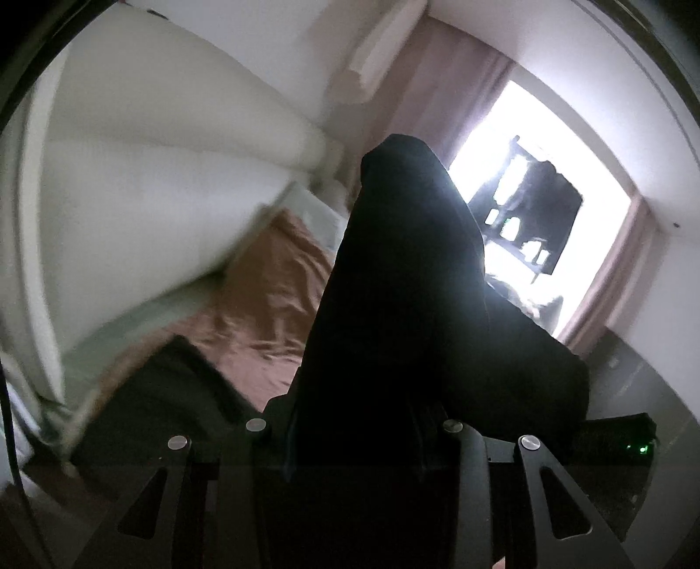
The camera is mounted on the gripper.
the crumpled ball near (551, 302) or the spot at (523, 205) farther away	Crumpled ball not found.
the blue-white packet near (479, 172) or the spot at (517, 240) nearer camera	Blue-white packet not found.
